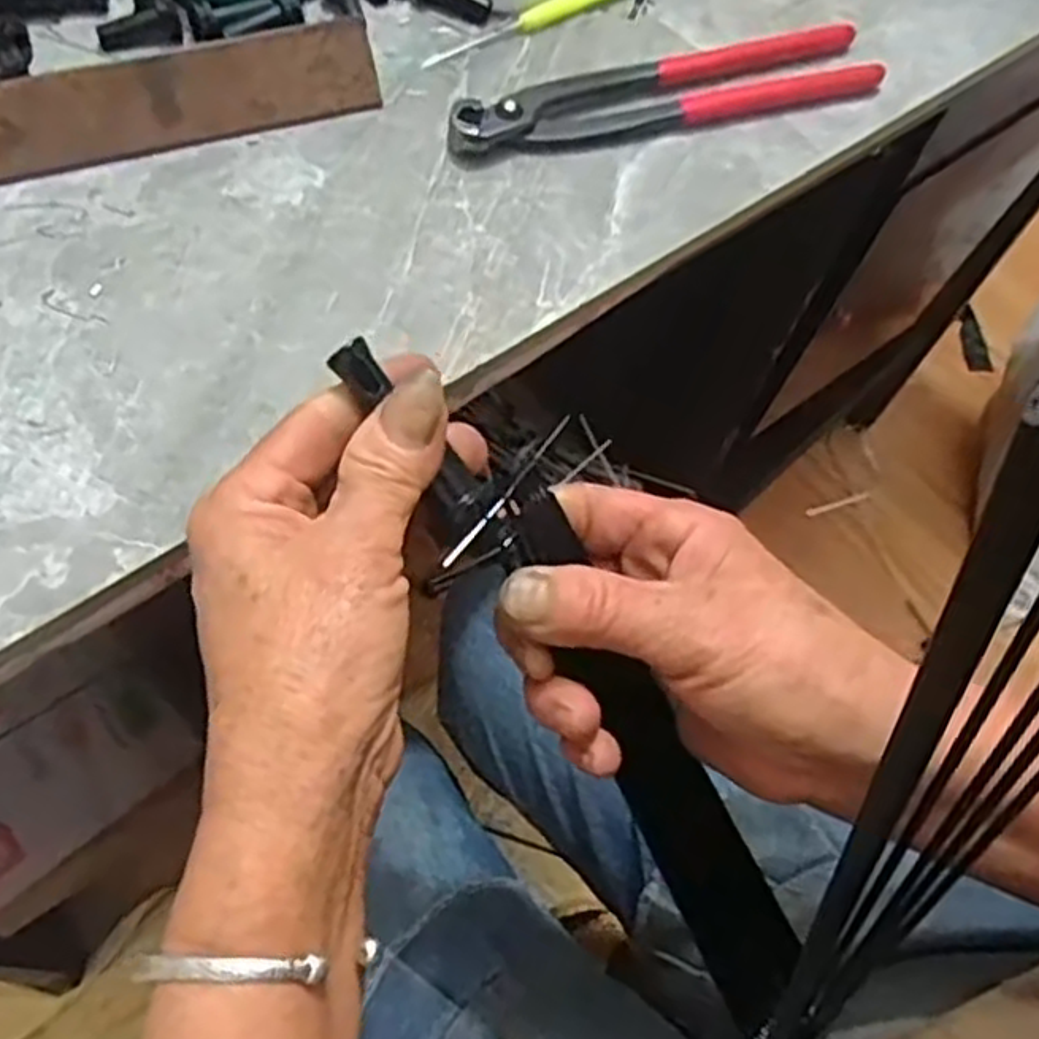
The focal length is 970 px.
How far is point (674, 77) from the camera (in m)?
0.42
